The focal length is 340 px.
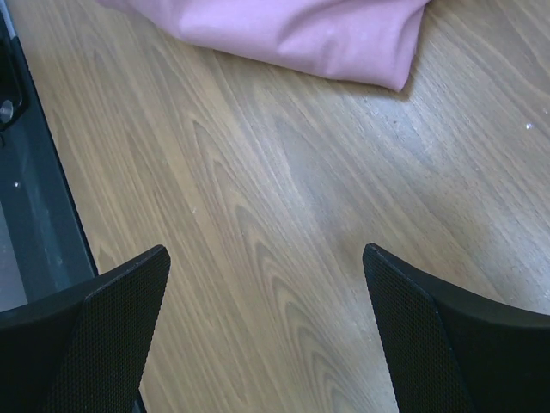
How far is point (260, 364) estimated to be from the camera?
262 mm

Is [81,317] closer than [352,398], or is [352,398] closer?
[81,317]

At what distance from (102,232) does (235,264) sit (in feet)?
0.558

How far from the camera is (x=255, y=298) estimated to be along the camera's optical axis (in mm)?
266

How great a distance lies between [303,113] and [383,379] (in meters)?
0.193

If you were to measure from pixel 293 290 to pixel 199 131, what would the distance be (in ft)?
0.522

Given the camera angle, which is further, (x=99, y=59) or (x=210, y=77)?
(x=99, y=59)

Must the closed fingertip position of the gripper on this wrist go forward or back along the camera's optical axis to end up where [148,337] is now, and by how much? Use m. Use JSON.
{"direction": "back", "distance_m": 0.024}

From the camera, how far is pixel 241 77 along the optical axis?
0.918 ft

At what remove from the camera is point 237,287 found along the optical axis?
0.274m

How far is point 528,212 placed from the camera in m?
0.188

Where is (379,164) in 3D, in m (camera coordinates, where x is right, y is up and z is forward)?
(0.069, 0.029, 0.226)

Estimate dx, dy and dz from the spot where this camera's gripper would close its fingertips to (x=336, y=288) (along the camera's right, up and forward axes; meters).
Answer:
(0.048, -0.037, 0.088)

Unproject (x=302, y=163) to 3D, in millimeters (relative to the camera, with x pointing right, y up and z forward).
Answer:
(19, 33, 252)

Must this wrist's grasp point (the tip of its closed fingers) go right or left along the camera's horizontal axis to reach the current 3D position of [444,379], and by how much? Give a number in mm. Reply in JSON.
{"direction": "right", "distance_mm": 45}

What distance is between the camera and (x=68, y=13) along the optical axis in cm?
39.9

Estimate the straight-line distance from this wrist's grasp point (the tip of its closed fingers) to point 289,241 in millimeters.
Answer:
107

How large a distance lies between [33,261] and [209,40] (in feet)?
1.157

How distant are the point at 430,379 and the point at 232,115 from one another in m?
0.244

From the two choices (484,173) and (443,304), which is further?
(484,173)

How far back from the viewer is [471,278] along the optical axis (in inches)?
7.84

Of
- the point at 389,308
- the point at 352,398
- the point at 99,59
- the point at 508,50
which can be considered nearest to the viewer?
the point at 389,308

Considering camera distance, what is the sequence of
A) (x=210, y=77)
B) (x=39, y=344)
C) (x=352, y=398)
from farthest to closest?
(x=210, y=77), (x=352, y=398), (x=39, y=344)

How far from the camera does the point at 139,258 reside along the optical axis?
0.423 ft

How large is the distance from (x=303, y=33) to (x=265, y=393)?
0.262 metres

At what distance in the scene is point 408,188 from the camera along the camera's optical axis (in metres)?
0.217

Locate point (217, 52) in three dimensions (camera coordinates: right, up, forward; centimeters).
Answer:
(-5.2, 13.5, 29.2)
